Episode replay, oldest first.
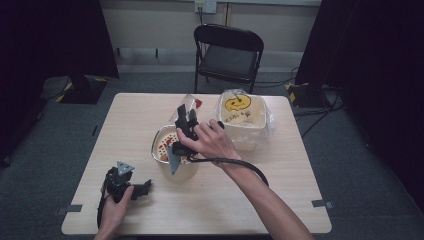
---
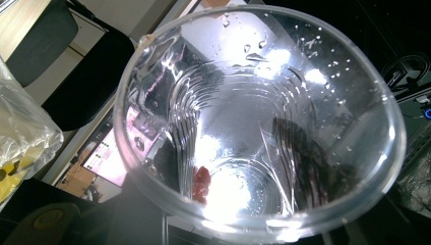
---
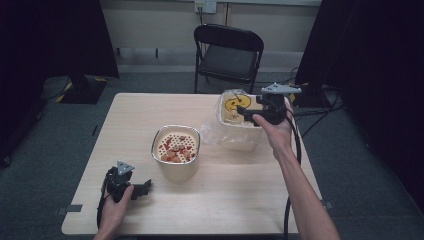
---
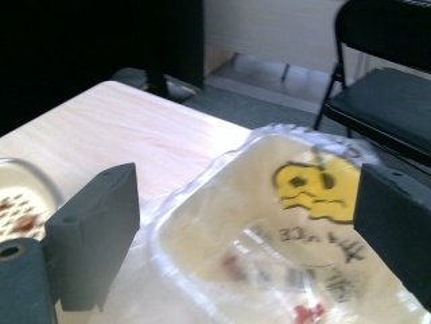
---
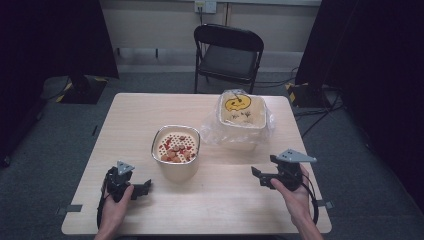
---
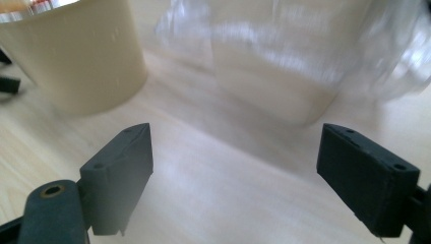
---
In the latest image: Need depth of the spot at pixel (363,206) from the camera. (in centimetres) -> 7.5
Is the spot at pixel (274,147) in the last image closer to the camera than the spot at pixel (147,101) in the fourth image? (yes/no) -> Yes
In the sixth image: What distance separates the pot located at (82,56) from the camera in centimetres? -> 25.5
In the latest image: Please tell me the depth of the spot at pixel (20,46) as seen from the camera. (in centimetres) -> 23.0
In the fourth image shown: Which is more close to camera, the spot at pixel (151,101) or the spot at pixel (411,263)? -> spot at pixel (411,263)
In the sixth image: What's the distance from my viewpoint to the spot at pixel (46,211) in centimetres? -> 5.1
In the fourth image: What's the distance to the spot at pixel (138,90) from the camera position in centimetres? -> 63.3
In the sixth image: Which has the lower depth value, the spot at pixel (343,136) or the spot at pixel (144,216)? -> spot at pixel (343,136)
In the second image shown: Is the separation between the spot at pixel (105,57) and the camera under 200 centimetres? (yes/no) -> Yes
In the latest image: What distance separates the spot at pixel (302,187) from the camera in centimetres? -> 22.5
